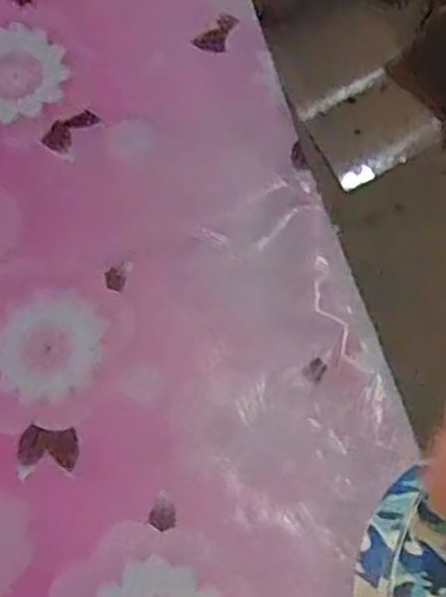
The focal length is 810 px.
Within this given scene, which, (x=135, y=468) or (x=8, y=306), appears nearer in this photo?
(x=135, y=468)

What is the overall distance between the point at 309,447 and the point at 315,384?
0.048m

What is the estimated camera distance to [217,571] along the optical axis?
0.570 meters

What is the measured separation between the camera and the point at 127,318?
66.3cm

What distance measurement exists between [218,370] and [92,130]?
0.243m

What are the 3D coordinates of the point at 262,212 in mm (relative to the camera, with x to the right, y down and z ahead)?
(34, -69, 677)

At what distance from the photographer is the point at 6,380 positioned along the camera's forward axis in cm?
65.1

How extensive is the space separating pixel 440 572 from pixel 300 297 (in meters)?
0.384

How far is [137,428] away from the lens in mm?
622

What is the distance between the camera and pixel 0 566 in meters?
0.596

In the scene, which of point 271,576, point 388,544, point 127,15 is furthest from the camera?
point 127,15

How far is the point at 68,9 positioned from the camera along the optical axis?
0.787m

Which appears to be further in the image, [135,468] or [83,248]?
[83,248]

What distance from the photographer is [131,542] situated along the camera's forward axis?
0.586 metres

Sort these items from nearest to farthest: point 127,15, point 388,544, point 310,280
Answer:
point 388,544 < point 310,280 < point 127,15

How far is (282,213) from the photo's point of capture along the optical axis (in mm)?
675

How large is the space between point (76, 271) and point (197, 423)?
166mm

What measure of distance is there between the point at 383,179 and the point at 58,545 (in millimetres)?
1100

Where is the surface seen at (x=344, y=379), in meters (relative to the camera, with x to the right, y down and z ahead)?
(0.093, 0.062, 0.608)

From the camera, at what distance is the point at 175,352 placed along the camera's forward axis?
64.4 cm

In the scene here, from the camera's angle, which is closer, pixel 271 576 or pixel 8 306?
pixel 271 576

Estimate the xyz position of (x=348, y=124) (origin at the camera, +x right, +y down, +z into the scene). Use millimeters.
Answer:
(258, -348, 1675)

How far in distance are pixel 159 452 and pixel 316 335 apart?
0.494ft
